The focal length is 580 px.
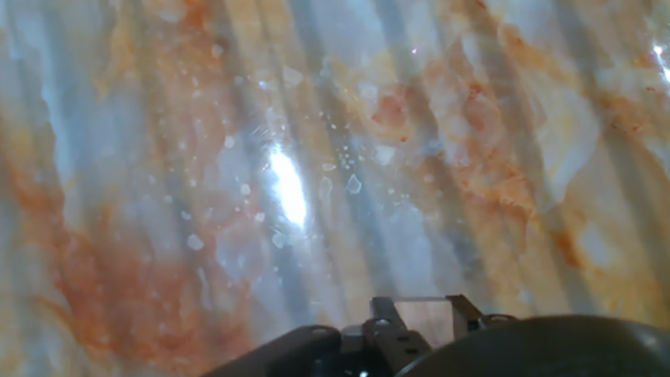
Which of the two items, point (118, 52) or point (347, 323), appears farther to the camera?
point (118, 52)

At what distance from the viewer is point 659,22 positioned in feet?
1.025

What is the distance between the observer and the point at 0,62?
0.321 m

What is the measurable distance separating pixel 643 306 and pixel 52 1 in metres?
0.353

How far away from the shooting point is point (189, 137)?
312 millimetres

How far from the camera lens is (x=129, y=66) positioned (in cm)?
31.8

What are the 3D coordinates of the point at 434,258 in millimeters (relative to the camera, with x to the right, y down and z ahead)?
(51, 36, 300)

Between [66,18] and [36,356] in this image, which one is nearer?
[36,356]

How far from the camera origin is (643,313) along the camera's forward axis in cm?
29.4

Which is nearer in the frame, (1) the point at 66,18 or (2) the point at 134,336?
(2) the point at 134,336

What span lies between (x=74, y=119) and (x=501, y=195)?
232 millimetres

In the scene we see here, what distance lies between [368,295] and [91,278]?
144 mm

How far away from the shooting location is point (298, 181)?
0.307 m

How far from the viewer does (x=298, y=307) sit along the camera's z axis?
298mm

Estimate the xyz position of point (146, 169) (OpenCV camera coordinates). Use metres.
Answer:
(-0.101, -0.010, 0.310)

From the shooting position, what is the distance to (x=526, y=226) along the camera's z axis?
301mm

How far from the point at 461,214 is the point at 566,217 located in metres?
0.052

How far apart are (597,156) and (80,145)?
27.2cm

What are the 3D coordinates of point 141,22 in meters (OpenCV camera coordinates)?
(-0.108, -0.092, 0.321)

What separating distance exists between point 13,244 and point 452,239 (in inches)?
9.04

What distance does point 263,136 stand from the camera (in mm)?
311
